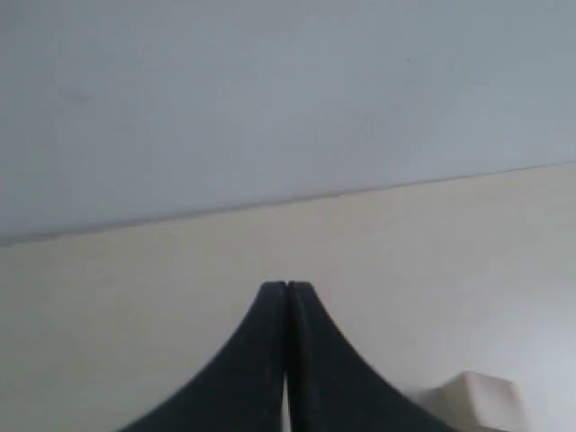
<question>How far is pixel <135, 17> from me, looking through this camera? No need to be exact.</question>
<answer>Close to 23 centimetres.</answer>
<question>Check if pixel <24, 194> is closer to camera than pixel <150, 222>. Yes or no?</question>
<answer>yes</answer>
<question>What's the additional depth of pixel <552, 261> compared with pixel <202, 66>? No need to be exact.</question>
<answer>Just about 25 centimetres.</answer>
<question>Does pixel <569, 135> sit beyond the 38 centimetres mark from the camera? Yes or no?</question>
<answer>yes</answer>
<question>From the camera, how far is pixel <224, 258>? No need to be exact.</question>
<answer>37 centimetres from the camera.</answer>
